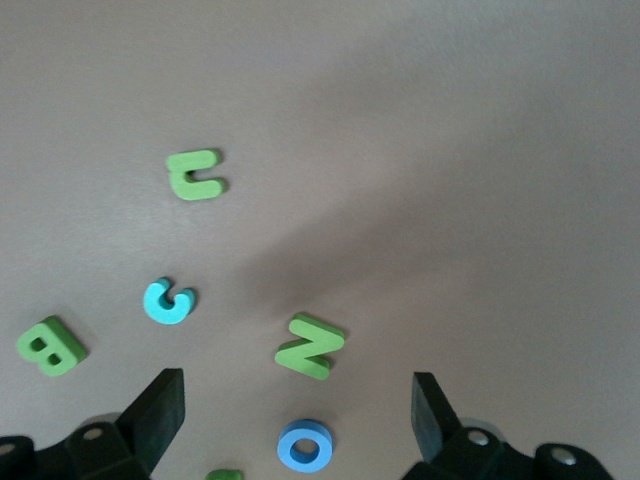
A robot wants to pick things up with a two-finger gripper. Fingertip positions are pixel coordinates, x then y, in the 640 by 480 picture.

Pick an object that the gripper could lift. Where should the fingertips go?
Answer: [[289, 376], [331, 310]]

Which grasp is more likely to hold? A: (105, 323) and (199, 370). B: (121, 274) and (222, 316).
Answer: B

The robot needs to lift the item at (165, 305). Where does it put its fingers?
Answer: [[134, 271], [201, 328]]

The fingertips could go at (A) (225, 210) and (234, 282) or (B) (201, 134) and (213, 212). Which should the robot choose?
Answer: B

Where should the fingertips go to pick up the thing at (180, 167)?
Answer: [[152, 180], [243, 170]]

